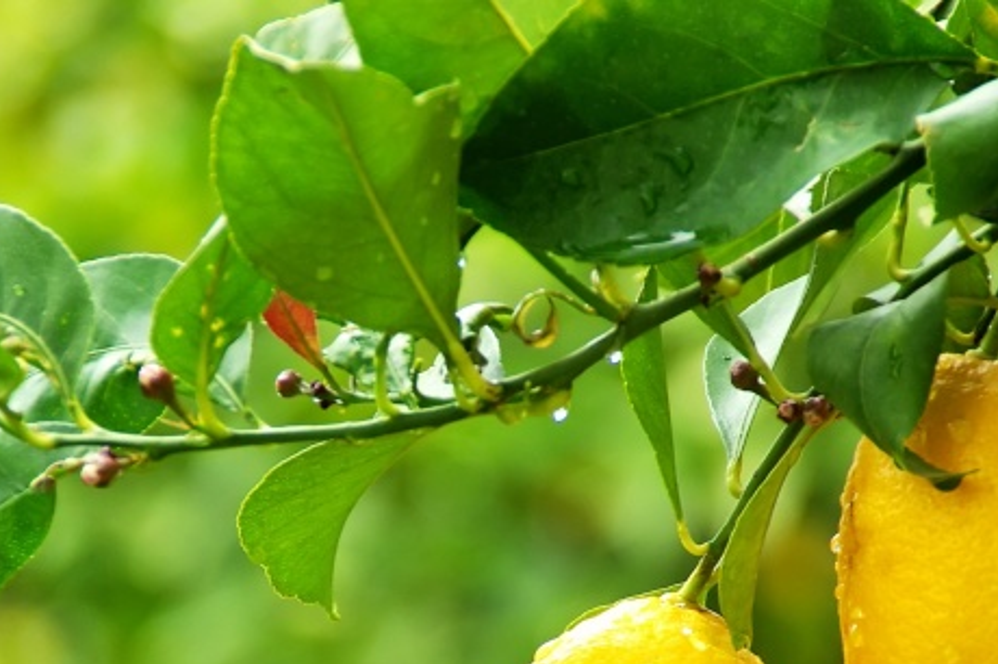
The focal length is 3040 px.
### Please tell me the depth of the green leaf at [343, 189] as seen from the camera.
It's about 55.0 cm away.

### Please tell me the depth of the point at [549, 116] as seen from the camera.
It's about 56.7 cm away.

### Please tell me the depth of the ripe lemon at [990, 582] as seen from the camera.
It's about 60.2 cm away.

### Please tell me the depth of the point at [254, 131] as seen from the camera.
It's about 53.7 cm away.

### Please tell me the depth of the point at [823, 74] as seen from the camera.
It's about 57.8 cm away.

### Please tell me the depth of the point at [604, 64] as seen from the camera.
It's about 56.7 cm away.

